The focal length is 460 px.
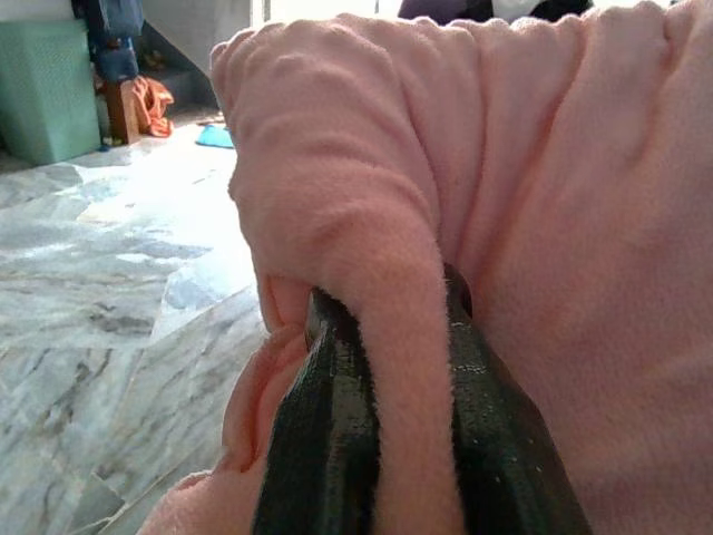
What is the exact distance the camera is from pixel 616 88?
0.11 metres

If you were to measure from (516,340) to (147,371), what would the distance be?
1146mm

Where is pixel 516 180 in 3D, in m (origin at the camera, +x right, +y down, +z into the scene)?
(0.037, -0.021, 0.109)

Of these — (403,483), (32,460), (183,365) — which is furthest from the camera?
(183,365)

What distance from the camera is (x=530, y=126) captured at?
0.11 meters

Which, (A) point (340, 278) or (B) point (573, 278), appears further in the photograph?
(B) point (573, 278)

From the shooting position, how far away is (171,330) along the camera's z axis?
1203mm

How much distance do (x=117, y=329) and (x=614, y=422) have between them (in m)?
1.30

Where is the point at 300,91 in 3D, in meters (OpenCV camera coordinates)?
(-0.014, -0.041, 0.106)

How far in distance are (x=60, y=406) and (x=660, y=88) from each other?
46.33 inches

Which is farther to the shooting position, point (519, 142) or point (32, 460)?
point (32, 460)

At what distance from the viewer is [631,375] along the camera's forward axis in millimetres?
81

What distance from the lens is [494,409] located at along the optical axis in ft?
0.19

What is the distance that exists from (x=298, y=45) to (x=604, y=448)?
11.4 cm

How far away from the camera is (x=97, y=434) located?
93.7 cm

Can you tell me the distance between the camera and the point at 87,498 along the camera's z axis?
0.83 metres

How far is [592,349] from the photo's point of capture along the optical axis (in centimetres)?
8.5

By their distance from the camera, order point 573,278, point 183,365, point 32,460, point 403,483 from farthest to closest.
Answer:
point 183,365, point 32,460, point 573,278, point 403,483

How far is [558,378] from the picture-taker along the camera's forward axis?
86mm

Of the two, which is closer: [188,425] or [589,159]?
[589,159]

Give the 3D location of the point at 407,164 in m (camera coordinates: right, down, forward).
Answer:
(0.010, -0.023, 0.099)

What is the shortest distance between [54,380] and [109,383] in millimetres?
120
